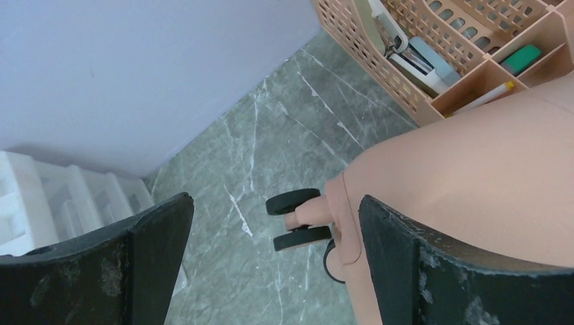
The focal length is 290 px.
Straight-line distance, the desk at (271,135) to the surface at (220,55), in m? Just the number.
0.152
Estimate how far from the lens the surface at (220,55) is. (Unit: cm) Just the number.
45.5
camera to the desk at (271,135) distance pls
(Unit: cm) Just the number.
50.7
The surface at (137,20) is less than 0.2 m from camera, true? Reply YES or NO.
NO.
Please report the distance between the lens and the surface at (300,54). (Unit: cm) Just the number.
52.3
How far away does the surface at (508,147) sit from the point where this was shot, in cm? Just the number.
18.9
